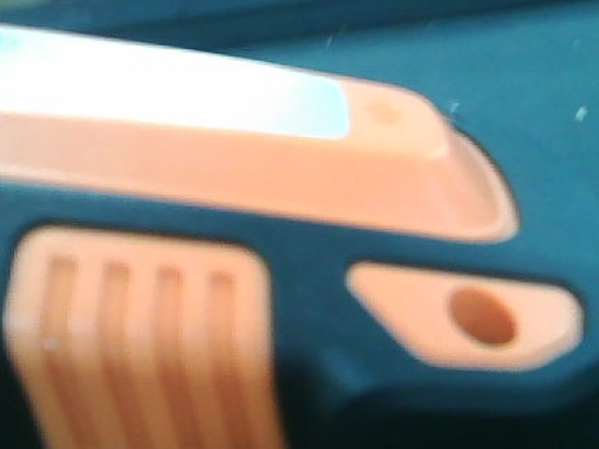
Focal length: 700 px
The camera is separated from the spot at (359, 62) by 66.5 cm.
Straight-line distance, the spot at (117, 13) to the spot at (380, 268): 72.5 cm.
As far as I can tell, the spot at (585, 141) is 49.8 cm from the camera.
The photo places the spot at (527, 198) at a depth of 7.6 cm.
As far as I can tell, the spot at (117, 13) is 72.8 cm from the camera.
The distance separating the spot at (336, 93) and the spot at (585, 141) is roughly 45.9 cm.
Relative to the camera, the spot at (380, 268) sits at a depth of 6.8 cm.
